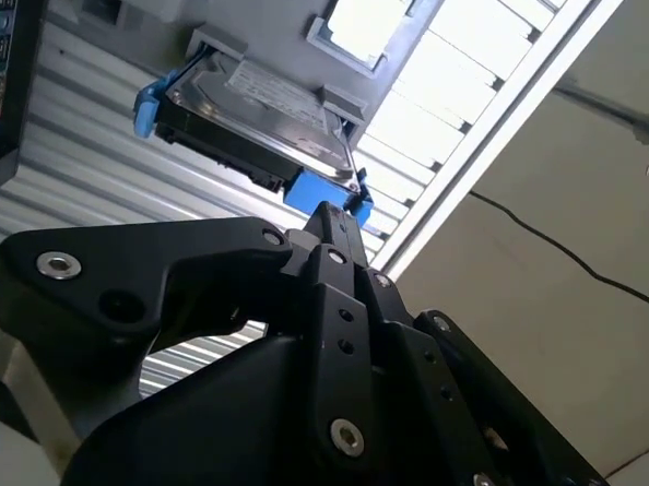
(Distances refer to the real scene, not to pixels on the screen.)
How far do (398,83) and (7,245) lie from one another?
1.020ft

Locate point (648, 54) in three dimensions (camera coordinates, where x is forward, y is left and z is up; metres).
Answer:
(1.089, -0.813, 0.475)

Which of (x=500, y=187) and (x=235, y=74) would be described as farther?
(x=500, y=187)

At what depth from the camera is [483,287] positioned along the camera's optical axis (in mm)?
1493

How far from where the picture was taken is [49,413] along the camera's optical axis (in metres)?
0.063

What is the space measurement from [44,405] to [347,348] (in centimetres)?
5.2

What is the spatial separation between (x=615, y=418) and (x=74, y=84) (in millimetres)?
2472

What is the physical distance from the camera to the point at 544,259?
4.719 feet

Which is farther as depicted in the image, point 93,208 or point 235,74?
point 93,208

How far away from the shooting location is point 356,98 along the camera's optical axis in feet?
1.082

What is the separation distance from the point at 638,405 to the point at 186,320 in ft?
8.071

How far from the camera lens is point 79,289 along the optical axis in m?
0.068

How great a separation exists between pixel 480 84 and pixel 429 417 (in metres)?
0.321

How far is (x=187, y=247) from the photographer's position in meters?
0.090

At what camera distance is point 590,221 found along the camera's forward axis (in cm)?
136.1

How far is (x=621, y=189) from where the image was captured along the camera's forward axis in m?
1.302

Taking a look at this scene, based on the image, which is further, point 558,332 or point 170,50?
point 558,332

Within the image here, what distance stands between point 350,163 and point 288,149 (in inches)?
1.58

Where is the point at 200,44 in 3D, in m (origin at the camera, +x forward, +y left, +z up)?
(0.272, 0.079, 0.126)

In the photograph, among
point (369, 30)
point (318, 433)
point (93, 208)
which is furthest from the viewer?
point (93, 208)

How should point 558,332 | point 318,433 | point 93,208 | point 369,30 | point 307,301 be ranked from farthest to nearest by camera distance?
point 558,332, point 93,208, point 369,30, point 307,301, point 318,433

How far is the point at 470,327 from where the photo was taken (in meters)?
1.602

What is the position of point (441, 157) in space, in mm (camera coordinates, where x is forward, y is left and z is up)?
(369, -100, 73)
